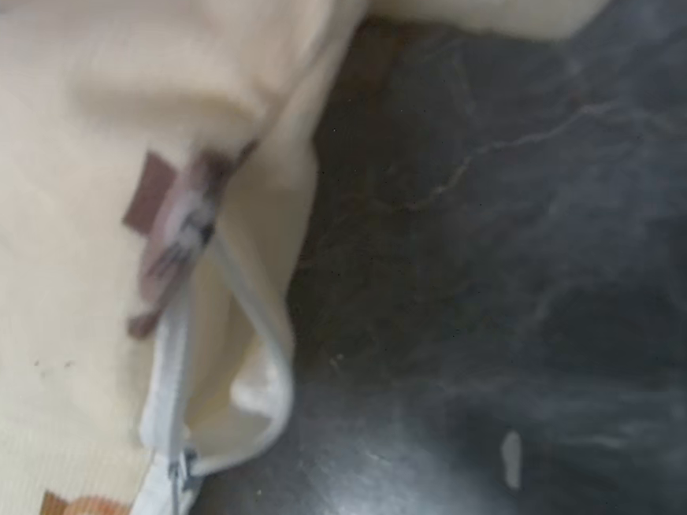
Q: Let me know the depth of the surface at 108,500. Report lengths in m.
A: 0.093
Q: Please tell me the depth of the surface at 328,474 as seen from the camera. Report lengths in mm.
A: 125
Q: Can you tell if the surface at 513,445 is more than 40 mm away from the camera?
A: Yep.
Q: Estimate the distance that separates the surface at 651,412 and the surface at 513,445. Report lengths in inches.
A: 0.8
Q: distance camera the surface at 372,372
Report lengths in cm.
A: 11.8
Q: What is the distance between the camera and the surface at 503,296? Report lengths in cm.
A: 10.3
